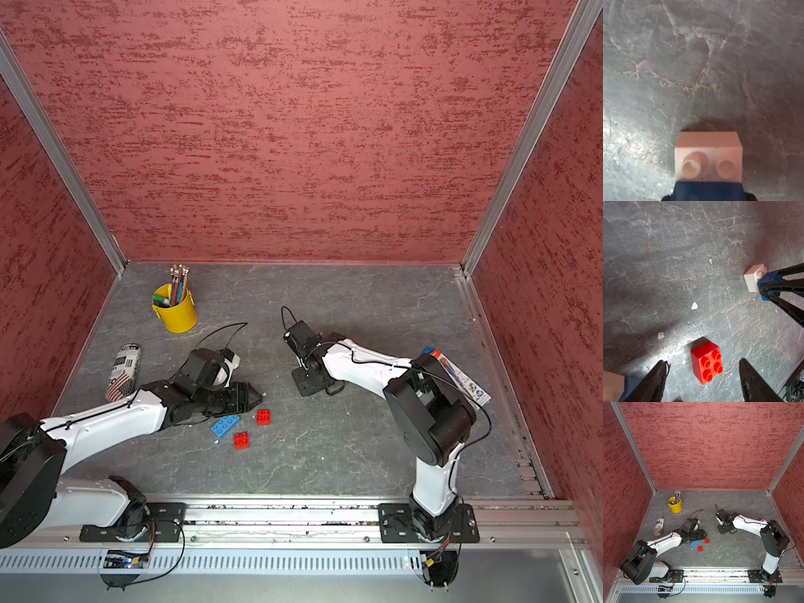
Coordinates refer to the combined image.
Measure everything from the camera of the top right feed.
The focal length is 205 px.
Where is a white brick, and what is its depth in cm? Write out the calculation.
Pixel: (708, 154)
Endpoints: (674, 157), (742, 157)
Size in the image = 742 - 674 = 68 px
Physical size ≈ 3.1 cm
Distance from the camera = focal length * physical size / size in the image = 205 * 3.1 / 68 = 9.3 cm
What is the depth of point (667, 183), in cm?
12.0
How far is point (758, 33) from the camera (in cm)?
10.4
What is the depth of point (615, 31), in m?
0.10
